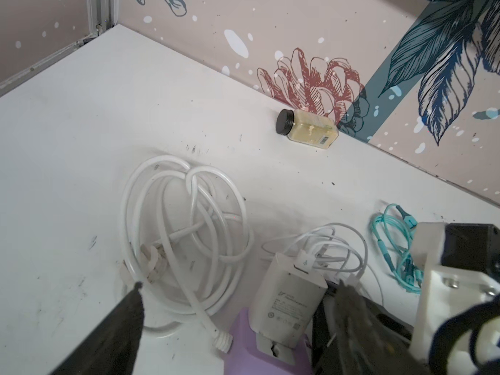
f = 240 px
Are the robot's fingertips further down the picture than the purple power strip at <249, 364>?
no
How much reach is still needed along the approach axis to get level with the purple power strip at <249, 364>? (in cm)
3.0 cm
